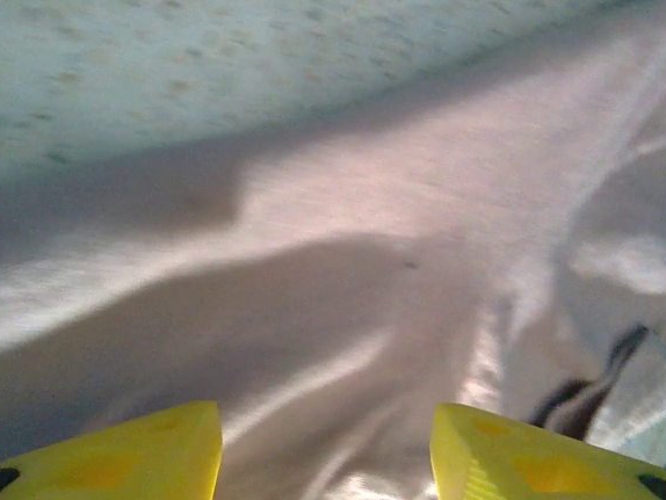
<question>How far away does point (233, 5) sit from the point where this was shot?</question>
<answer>4.2 inches.</answer>
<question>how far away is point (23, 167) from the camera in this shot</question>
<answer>3.5 inches.</answer>
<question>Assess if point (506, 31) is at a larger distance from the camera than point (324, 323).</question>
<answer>Yes.</answer>
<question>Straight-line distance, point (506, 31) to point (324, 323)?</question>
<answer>4.7 inches.</answer>
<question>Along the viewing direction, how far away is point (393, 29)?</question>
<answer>5.2 inches.</answer>
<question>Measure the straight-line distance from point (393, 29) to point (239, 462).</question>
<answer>5.0 inches.</answer>
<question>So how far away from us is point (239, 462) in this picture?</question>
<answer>4.4 inches.</answer>
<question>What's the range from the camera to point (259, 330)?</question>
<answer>4.5 inches.</answer>
